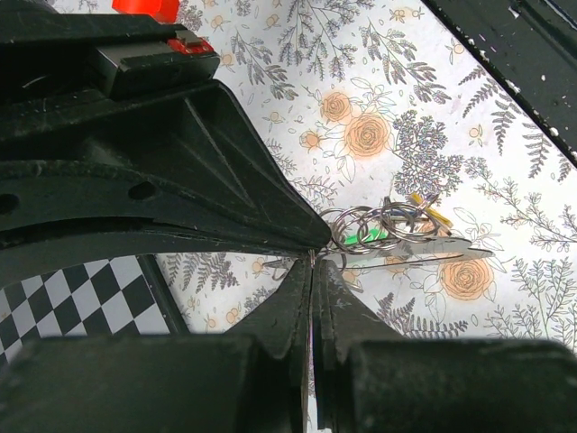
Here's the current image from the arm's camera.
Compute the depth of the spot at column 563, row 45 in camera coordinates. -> 27.7 cm
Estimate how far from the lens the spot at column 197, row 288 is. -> 41.8 cm
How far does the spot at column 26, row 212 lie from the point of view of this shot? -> 9.9 cm
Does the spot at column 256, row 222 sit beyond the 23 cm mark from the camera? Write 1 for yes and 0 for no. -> 0
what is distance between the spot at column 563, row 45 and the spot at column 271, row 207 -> 28.1 cm
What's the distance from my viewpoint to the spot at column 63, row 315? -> 47.6 cm
